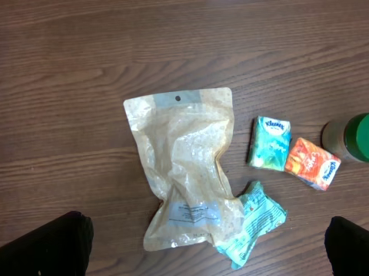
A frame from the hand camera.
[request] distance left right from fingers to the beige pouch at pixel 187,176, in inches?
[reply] Left: 1.0 in
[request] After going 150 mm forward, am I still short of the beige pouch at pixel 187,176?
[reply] Yes
